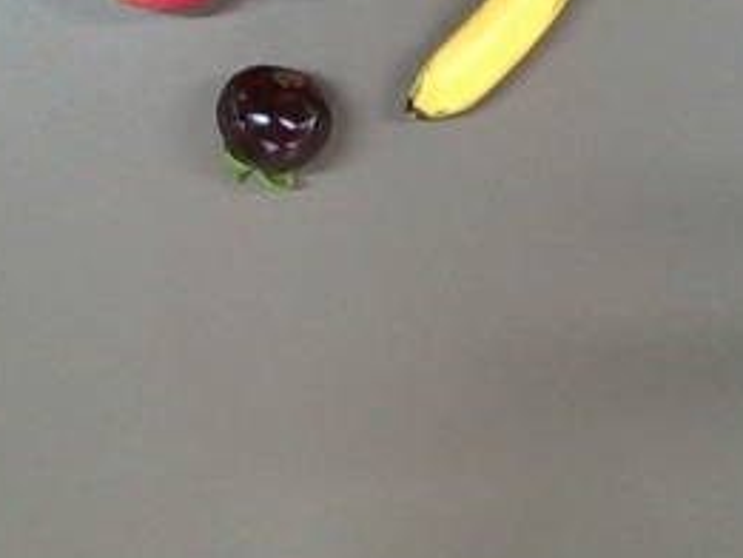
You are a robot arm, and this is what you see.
true width of the small dark round fruit at 271,109 = 5.9 cm
the small dark round fruit at 271,109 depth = 57.3 cm
